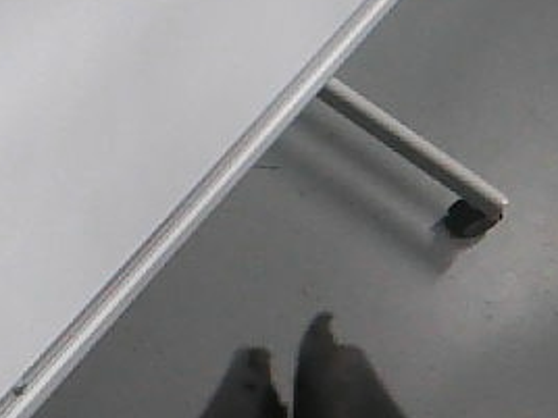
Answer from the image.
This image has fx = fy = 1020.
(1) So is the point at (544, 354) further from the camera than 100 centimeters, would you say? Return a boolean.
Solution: true
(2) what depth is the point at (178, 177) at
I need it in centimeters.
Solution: about 45.2 centimeters
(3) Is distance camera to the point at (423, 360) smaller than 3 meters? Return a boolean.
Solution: true
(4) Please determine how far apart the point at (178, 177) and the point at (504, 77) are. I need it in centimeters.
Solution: about 109.5 centimeters
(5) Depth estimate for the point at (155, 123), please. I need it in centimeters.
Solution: about 43.0 centimeters
